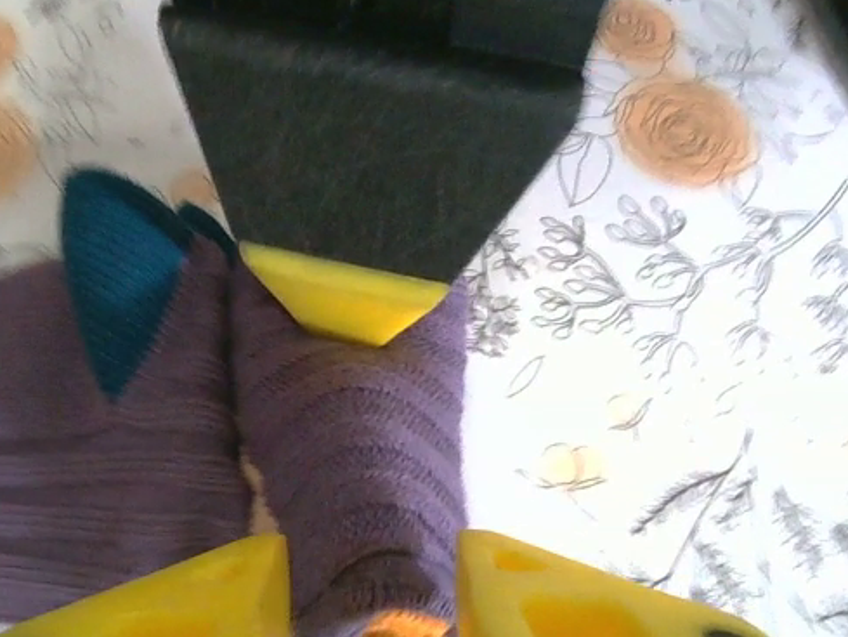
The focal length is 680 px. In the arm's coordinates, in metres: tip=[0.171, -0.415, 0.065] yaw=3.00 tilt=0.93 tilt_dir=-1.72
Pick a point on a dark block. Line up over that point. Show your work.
Dark block: at (366, 129)
Where the gripper would land: (366, 573)
Offset right in the image ≈ 0.000 m
Offset up in the image ≈ 0.052 m
Image right, in the arm's axes = (cos(yaw), sin(yaw)) = (cos(3.00), sin(3.00)) = (-0.990, 0.141)
Image up, in the arm's axes = (-sin(yaw), cos(yaw)) = (-0.141, -0.990)
Move = offset right × image right + offset up × image up = 0.000 × (-0.990, 0.141) + 0.052 × (-0.141, -0.990) = (-0.007, -0.051) m
New position = tip + move = (0.171, -0.415) + (-0.007, -0.051) = (0.164, -0.466) m
Length of the move = √((-0.007)² + (-0.051)²) = 0.051 m
Lined up already (within 0.02 m)? 0.051 ≥ 0.02, so no
